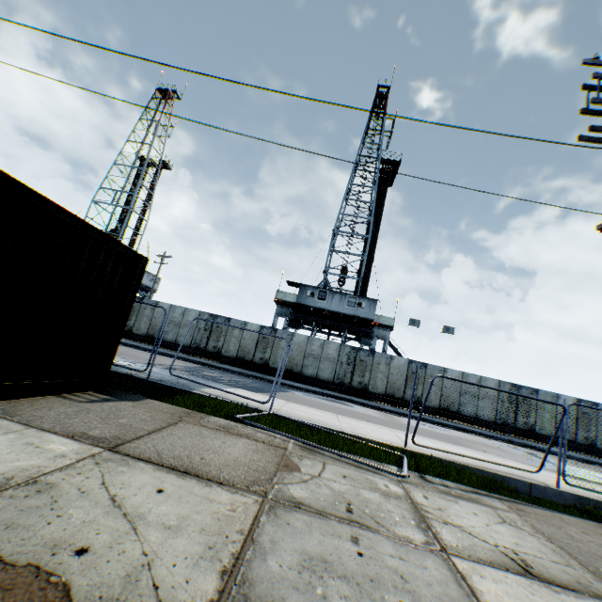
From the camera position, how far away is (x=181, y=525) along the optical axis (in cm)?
257

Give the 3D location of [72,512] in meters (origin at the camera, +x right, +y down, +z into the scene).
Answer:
(-1.82, 1.69, 2.41)

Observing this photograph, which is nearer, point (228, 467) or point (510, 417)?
point (228, 467)

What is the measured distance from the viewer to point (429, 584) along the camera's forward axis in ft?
8.46

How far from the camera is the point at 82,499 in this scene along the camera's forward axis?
2600 mm

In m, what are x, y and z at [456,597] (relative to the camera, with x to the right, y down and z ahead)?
(1.29, 2.46, 2.49)

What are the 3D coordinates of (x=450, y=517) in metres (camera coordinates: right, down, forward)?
(2.03, 2.95, 4.10)

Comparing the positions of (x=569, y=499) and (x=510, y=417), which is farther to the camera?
(x=510, y=417)

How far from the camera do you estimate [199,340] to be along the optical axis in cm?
2280

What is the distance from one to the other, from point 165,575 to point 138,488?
1.19 meters

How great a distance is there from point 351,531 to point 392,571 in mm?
563

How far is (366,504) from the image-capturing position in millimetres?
3877

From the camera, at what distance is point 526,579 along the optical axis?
9.91 ft

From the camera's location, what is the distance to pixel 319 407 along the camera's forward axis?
42.7 ft

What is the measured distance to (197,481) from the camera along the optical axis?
3.41 metres

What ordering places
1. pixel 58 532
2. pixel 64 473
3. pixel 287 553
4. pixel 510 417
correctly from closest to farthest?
1. pixel 58 532
2. pixel 287 553
3. pixel 64 473
4. pixel 510 417

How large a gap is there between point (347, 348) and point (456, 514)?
695 inches

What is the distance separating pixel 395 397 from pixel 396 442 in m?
13.4

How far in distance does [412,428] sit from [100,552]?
45.3ft

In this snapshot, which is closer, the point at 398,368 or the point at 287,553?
the point at 287,553

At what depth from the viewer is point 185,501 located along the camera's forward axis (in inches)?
116

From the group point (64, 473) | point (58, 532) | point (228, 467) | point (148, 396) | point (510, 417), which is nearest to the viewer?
point (58, 532)

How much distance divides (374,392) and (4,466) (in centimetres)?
2051
